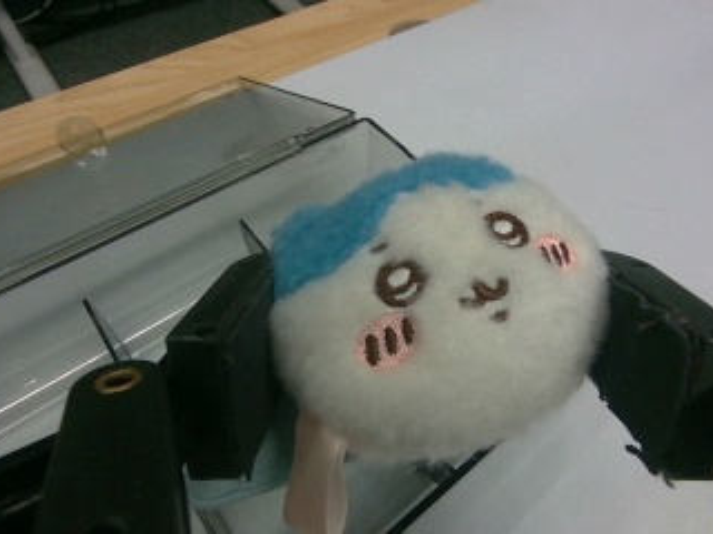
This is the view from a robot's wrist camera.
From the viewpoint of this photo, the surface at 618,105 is 278 mm away.
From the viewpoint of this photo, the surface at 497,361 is 63 mm away.
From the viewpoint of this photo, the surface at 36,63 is 1398 mm away.
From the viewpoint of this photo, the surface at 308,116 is 237 mm away.
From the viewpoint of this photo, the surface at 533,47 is 315 mm away.
